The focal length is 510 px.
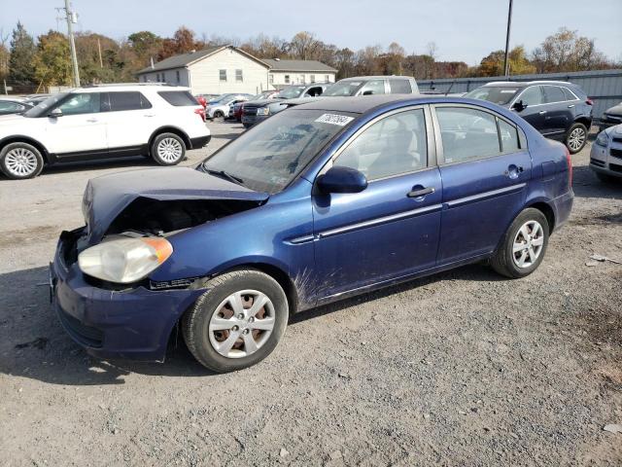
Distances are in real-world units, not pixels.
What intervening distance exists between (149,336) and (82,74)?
63.5m

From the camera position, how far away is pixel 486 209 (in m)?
4.24

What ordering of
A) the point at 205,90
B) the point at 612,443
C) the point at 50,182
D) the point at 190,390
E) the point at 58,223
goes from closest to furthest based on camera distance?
the point at 612,443, the point at 190,390, the point at 58,223, the point at 50,182, the point at 205,90

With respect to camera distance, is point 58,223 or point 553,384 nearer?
point 553,384

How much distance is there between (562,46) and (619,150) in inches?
2118

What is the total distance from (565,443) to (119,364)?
2696mm

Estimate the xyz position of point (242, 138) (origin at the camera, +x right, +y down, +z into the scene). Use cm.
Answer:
(-61, -85, 457)

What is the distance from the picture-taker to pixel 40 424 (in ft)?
9.25

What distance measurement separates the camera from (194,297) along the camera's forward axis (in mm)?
3016

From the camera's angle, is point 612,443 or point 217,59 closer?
point 612,443

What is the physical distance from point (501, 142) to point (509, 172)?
293 mm

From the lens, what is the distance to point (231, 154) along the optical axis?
14.3ft

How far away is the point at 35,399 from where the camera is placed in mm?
3039

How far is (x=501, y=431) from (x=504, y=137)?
2.68 metres

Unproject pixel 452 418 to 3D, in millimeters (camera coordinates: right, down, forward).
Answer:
(782, 1023, 2834)

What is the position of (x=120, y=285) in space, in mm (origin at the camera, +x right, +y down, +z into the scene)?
(-1099, 301, 2965)

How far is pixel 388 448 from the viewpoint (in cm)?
261

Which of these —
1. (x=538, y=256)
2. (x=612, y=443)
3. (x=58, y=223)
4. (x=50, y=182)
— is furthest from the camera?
(x=50, y=182)

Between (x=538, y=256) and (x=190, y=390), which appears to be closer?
(x=190, y=390)

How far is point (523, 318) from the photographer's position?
399 centimetres

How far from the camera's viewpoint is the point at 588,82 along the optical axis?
68.3 ft

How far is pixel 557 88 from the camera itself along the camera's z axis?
12648 millimetres

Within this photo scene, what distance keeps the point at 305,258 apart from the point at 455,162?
61.5 inches
